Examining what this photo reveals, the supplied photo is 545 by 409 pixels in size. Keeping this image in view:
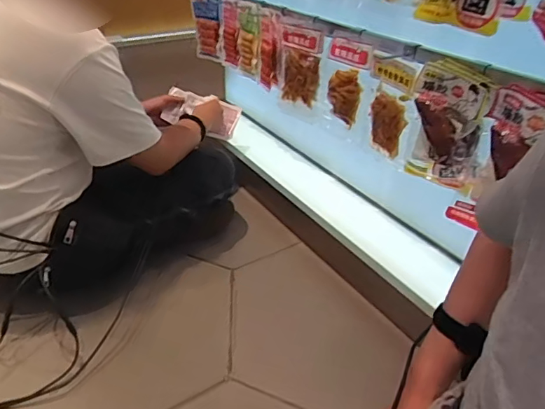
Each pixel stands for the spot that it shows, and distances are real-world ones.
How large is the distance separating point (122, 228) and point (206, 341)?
287 millimetres

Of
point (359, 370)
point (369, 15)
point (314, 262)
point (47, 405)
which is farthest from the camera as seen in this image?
point (314, 262)

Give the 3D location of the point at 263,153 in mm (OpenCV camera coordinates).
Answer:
(-27, -154, 1466)

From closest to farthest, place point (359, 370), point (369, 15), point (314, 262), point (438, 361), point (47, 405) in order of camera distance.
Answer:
1. point (438, 361)
2. point (47, 405)
3. point (359, 370)
4. point (369, 15)
5. point (314, 262)

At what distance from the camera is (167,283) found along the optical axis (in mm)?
1027

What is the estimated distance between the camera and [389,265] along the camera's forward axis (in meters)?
1.066

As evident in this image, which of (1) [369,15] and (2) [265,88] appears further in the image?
(2) [265,88]

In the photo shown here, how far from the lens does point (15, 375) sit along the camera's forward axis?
33.61 inches

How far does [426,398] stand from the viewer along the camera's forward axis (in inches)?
21.12

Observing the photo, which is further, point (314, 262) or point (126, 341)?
point (314, 262)

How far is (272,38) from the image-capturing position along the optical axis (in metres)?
1.300

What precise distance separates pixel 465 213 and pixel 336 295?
1.154 feet

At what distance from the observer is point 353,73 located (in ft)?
3.671

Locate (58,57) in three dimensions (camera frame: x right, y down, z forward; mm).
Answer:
(-359, -246, 811)

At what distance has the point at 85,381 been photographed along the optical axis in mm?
844

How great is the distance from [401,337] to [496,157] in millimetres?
392

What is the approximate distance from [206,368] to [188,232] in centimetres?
33.6

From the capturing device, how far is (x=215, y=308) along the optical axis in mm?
1008

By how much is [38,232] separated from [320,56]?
29.82 inches

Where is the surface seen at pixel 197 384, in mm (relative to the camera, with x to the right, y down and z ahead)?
(-134, 323, 866)

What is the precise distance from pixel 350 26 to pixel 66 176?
28.37 inches

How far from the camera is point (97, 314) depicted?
956mm

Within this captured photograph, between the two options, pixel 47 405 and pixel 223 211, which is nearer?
pixel 47 405
